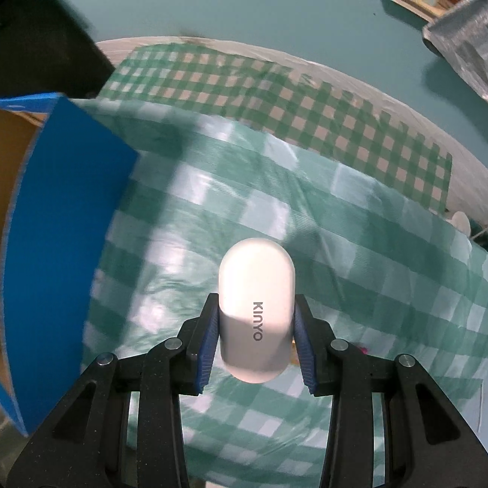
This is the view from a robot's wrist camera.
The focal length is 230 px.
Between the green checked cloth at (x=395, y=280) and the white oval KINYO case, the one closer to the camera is the white oval KINYO case.
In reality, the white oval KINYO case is 3.2 cm wide.
